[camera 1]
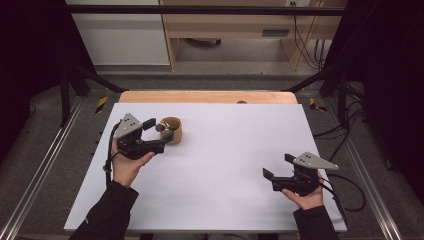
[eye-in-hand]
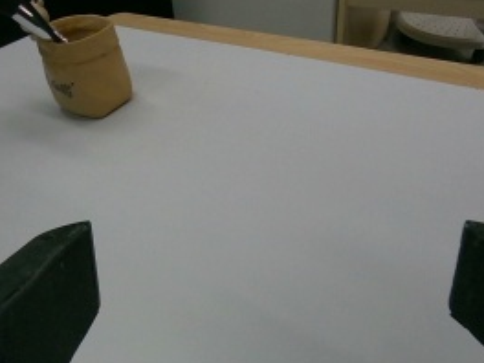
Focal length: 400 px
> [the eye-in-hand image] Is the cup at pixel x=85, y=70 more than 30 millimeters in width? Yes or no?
yes
